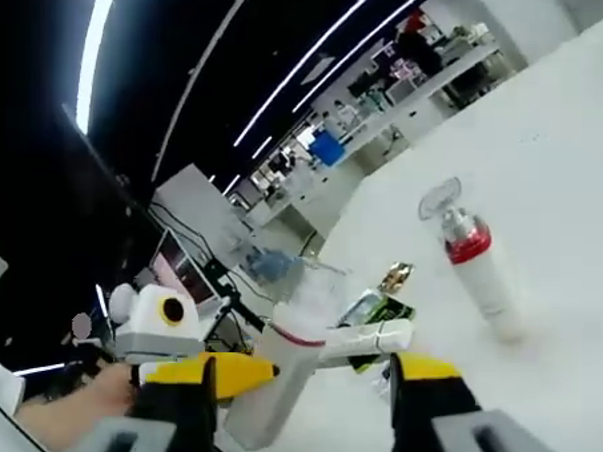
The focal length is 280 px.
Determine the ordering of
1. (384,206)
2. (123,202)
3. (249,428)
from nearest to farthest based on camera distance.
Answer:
(249,428)
(123,202)
(384,206)

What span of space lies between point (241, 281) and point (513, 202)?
2131mm

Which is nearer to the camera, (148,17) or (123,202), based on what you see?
(123,202)

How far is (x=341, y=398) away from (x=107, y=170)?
60.8 cm

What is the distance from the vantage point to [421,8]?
12.557 ft

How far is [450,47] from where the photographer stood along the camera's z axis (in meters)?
2.490

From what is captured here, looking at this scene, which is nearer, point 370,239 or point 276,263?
point 370,239

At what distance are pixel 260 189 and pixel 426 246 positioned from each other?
17.526 feet

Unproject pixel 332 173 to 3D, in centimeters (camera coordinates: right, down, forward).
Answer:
(31.2, -54.0, 282.0)

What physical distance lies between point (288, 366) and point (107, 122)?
332.1cm

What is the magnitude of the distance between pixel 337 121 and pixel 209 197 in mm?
2825

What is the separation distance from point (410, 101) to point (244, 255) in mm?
3335

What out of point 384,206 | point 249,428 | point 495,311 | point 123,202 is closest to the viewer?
point 249,428

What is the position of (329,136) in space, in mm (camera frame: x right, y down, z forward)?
(314, -1018, 3041)

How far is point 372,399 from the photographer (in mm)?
278

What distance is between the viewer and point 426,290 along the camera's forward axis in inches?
14.46

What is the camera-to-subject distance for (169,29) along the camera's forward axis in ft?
6.371

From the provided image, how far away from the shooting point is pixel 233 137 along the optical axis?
17.086 ft

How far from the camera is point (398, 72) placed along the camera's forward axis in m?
4.124

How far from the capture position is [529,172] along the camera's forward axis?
1.122 feet

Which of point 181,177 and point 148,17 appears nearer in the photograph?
point 148,17

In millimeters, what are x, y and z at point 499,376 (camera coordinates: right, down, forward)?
(180, 135, 177)

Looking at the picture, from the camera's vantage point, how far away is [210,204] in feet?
15.903
